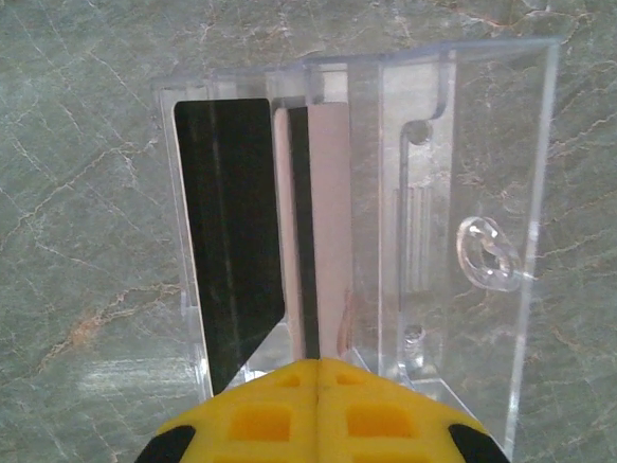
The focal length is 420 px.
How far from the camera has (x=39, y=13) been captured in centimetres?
15.3

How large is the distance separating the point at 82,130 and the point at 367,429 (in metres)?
0.16

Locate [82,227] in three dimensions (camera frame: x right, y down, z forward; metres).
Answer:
(-0.098, -0.002, 0.179)

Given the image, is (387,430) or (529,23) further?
(529,23)

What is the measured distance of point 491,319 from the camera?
209mm

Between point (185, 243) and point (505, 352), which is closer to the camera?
point (185, 243)

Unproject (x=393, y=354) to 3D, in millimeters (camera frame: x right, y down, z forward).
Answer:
(43, 62, 209)

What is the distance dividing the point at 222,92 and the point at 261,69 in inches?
0.72

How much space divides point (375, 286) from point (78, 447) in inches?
6.75

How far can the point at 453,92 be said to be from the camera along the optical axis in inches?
6.83

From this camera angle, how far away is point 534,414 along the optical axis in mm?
231

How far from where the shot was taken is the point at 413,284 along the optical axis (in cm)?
19.9

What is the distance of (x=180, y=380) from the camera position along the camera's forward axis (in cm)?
20.6

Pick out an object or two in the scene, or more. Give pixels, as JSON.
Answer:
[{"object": "clear slotted stand", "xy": [452, 237]}, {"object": "dark card", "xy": [231, 269]}, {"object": "pinkish card", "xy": [332, 227]}]

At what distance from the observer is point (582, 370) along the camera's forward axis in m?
0.22

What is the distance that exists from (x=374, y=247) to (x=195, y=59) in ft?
0.36

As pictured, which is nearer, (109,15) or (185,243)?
(109,15)

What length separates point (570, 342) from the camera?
0.715ft
